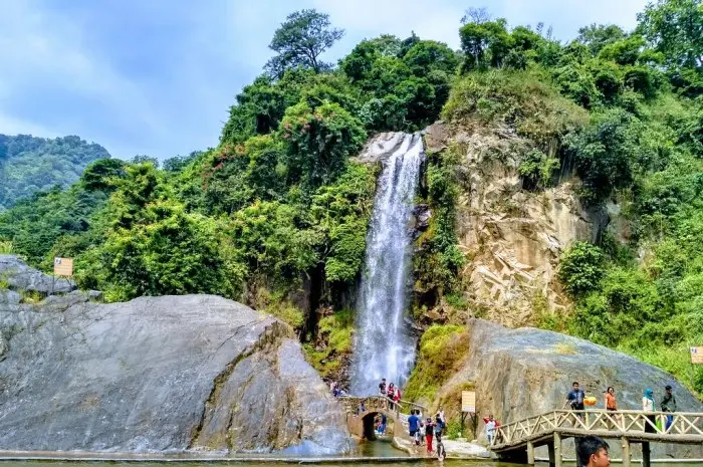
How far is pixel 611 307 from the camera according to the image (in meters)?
28.5

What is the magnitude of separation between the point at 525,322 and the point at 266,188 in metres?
18.9

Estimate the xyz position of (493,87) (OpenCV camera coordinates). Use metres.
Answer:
(8.16, -8.37, 35.34)

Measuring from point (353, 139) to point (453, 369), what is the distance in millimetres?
16615

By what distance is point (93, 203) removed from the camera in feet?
172

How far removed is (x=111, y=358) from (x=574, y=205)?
75.4ft

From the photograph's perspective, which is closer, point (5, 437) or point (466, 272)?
point (5, 437)

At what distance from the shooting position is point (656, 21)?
46344 mm

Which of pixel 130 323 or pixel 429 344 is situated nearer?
pixel 130 323

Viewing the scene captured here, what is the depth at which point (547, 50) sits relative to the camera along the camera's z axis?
126ft

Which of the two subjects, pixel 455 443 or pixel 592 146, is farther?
pixel 592 146

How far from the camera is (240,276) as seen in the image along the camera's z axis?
3397cm

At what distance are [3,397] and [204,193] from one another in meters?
23.5

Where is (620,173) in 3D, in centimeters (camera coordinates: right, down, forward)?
(1388, -311, 3178)

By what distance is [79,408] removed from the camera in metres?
19.5

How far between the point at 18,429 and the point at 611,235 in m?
27.5

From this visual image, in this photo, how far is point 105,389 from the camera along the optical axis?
20.1 metres

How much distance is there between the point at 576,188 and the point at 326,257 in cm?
1383

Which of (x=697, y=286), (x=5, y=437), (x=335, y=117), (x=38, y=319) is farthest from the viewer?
(x=335, y=117)

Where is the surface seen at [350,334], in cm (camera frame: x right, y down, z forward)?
(-3, 542, 3284)

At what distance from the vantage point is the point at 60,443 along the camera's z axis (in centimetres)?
1856

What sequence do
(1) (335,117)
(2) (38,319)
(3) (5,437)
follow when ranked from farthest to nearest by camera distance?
(1) (335,117), (2) (38,319), (3) (5,437)

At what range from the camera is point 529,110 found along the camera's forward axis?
3419cm
